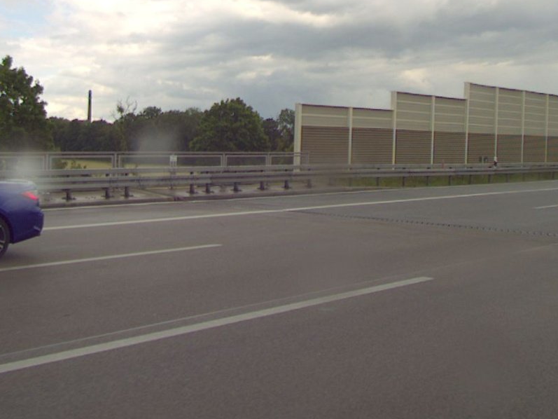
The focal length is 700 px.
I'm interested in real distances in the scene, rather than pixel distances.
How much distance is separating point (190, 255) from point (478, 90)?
129ft

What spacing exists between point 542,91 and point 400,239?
1767 inches

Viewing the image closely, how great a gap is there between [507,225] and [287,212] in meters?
4.70

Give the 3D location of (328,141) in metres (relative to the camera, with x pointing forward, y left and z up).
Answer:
(34.45, -2.32, 3.23)

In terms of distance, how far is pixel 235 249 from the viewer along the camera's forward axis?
33.9 ft

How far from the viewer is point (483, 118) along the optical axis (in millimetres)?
46298

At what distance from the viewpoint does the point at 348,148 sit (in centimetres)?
3579

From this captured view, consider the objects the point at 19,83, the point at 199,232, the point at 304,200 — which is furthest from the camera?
the point at 19,83

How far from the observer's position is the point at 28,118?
165 feet

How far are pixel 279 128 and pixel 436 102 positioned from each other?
37322 mm

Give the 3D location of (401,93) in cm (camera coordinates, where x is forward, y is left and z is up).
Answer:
(3918, -662, 620)

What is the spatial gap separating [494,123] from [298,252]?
4013 centimetres

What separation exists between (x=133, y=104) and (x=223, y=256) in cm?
5376

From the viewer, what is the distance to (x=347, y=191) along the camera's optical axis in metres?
24.6

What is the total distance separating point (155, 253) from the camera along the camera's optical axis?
9689 millimetres

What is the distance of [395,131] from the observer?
127 ft

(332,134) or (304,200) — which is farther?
(332,134)

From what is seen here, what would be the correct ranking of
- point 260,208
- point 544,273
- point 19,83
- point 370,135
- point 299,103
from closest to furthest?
point 544,273, point 260,208, point 299,103, point 370,135, point 19,83

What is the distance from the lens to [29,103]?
161 feet

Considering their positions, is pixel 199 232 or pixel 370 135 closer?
pixel 199 232

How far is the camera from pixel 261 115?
2977 inches

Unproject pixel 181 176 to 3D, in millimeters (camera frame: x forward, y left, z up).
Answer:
(21972, 3123, 997)

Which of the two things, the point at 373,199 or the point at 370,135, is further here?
the point at 370,135
